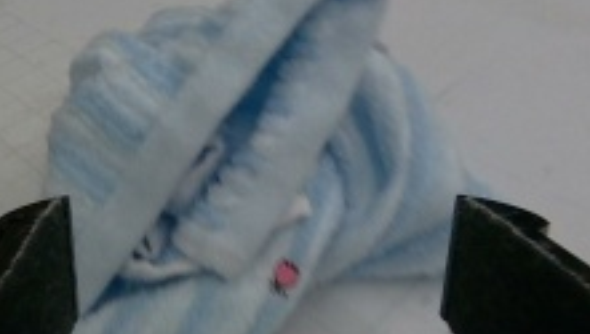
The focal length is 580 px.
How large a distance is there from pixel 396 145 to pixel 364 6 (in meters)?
0.041

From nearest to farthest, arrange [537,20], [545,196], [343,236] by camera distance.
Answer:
[343,236] → [545,196] → [537,20]

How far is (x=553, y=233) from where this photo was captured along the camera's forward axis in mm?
227

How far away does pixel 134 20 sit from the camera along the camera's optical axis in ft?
1.158

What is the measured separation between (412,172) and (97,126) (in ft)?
0.307

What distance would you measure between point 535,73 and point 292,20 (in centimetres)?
19.2

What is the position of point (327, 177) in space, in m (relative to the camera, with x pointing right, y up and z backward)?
(0.009, -0.004, -0.182)

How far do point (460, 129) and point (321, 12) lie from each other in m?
0.130

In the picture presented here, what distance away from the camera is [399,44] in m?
0.331

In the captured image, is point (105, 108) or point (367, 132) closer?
point (105, 108)

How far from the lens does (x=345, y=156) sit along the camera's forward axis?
184mm

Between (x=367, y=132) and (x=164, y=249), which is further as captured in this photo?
(x=367, y=132)

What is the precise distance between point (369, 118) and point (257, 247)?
0.176ft

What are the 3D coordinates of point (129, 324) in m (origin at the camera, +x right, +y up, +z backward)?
(-0.044, -0.042, -0.148)

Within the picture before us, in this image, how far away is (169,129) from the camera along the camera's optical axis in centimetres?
15.2

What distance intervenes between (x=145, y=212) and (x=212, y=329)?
3.6cm

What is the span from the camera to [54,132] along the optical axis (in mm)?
166

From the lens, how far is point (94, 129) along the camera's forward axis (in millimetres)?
161

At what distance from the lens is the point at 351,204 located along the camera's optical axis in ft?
0.595

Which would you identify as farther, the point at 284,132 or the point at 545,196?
the point at 545,196

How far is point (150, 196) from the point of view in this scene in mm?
153

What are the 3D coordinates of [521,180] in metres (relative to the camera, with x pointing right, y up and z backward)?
(0.089, -0.006, -0.249)

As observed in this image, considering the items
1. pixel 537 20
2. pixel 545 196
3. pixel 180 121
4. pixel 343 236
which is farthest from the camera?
pixel 537 20
